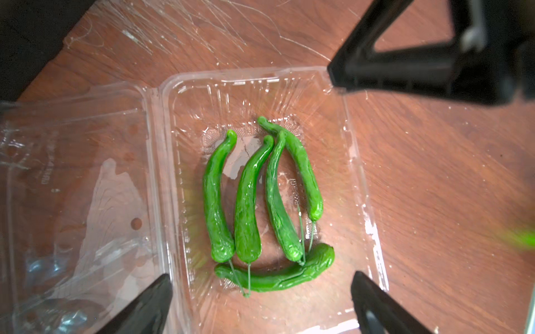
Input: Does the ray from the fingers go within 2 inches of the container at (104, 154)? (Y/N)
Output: N
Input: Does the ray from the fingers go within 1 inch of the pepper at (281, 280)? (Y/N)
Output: N
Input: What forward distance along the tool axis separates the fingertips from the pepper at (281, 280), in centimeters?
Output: 4.0 centimeters
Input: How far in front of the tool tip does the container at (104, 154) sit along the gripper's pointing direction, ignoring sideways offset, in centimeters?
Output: 8.6 centimeters
